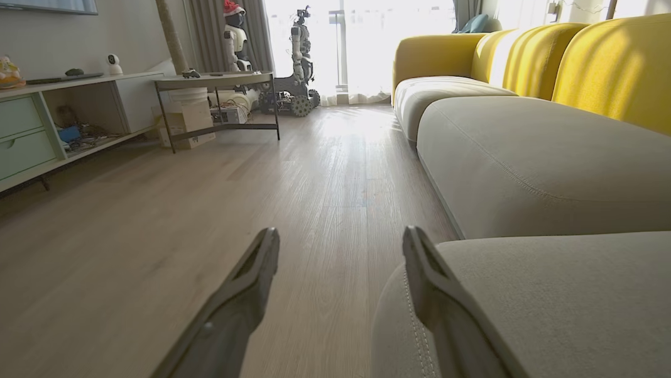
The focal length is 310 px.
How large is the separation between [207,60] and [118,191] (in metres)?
2.365

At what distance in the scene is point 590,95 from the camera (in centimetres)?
114.3

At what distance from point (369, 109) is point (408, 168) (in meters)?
1.859

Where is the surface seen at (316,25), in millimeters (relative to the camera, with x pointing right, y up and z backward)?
(-210, 1849, -3515)

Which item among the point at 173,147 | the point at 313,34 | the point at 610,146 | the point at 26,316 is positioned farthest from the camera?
the point at 313,34

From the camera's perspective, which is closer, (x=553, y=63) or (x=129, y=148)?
(x=553, y=63)

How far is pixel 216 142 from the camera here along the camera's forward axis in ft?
7.867

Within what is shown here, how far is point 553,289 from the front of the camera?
29.7cm

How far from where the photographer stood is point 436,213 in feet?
3.955

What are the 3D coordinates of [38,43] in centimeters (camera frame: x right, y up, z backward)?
(-171.5, 84.1, -173.7)

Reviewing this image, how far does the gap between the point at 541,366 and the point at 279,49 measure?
386.1cm

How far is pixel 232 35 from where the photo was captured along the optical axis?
291.0 centimetres

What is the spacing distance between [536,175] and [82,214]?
5.603 feet

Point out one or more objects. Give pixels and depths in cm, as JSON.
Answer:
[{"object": "side table", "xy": [218, 82], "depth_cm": 190.6}, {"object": "low cabinet", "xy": [5, 136], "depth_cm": 127.9}, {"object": "seat", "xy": [564, 313], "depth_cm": 26.9}]

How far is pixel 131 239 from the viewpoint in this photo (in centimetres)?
115.7

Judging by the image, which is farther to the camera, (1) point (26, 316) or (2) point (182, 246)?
(2) point (182, 246)

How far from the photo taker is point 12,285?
0.942 metres

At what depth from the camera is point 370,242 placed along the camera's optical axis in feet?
3.444
